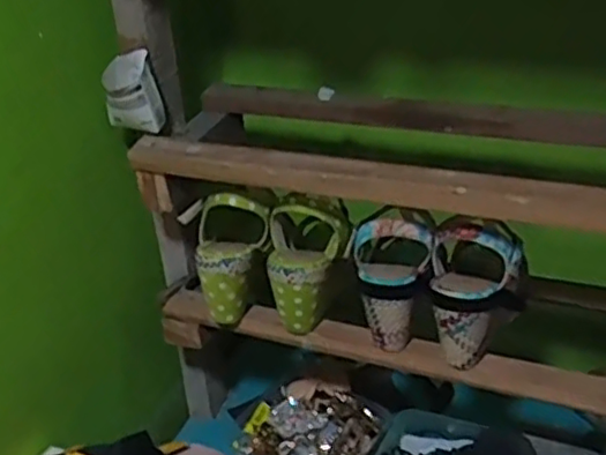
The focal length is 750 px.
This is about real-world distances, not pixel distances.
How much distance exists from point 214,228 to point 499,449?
421 millimetres

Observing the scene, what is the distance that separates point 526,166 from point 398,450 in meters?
0.373

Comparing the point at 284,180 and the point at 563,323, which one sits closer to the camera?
the point at 284,180

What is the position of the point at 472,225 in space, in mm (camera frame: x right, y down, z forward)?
(153, -2, 684)

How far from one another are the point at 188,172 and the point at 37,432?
332mm

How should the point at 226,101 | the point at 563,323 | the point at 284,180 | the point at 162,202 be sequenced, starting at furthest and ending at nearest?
the point at 563,323, the point at 226,101, the point at 162,202, the point at 284,180

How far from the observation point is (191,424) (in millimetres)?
1025

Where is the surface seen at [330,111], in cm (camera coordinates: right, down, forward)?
(3.0, -12.8, 82.4)

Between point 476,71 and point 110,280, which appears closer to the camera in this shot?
point 110,280

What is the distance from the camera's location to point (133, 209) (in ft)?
2.883

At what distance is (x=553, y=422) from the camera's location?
0.945 m

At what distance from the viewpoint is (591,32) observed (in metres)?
0.754

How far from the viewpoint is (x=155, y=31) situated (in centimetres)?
75.6

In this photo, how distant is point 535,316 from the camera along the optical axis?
1017 millimetres

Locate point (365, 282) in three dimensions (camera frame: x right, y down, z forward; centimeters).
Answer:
(6.0, 5.3, 72.1)

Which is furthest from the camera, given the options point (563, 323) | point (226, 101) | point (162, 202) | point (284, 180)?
point (563, 323)

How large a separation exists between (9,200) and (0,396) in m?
0.201

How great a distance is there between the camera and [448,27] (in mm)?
979

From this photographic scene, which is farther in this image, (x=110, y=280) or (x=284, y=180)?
(x=110, y=280)

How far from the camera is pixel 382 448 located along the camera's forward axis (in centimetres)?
90.4

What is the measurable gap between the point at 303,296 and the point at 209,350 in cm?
41.1

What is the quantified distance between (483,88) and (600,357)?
1.344 feet

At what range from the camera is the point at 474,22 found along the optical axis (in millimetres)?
925
